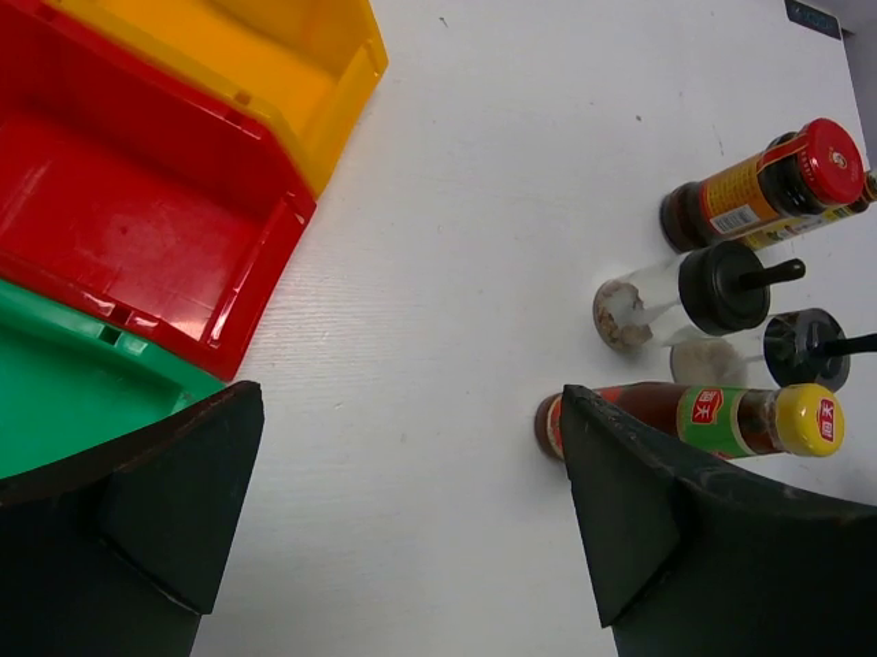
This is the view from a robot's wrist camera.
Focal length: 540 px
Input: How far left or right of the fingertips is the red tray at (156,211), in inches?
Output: 6.1 in to the left
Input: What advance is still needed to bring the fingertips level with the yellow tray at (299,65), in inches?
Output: 11.6 in
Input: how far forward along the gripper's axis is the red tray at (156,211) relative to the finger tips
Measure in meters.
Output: 0.173 m
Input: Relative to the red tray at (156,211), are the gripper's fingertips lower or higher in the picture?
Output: lower
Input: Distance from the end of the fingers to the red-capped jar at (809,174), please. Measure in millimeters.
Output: 376 mm
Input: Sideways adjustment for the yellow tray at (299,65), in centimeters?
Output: 8.5 cm to the left
